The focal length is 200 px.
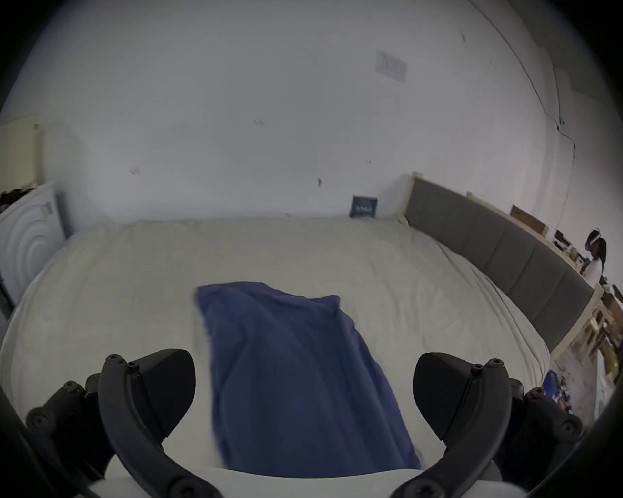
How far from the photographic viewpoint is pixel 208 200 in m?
0.855

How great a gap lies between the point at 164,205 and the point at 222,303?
738mm

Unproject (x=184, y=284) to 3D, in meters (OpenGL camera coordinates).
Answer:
(-0.334, -0.092, -0.442)

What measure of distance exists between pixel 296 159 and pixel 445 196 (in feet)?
2.560

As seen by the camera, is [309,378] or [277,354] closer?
[309,378]

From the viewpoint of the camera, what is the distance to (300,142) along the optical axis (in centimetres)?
86.3

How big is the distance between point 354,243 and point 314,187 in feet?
1.320

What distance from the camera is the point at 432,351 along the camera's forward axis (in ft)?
1.198

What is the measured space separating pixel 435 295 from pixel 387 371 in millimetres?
342

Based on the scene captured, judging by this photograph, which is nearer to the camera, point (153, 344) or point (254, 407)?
point (254, 407)

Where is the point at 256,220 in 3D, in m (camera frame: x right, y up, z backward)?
(-0.251, 0.131, -0.874)

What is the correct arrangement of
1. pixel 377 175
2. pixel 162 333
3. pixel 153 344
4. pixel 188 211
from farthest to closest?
pixel 377 175 → pixel 188 211 → pixel 162 333 → pixel 153 344

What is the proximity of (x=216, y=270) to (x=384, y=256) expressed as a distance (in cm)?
58.3

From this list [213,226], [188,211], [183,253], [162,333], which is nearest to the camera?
[162,333]

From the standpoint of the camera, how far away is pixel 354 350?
35.2cm

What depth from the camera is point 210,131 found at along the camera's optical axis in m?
0.708

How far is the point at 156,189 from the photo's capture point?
0.734 m

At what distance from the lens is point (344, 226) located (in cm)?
94.6

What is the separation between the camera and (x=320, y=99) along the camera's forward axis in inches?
30.53

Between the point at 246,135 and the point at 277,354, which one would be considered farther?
the point at 246,135

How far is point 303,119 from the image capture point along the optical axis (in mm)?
808

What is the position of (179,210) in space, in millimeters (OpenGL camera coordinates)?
(-656, 197, -828)

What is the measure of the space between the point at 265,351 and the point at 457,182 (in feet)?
5.844
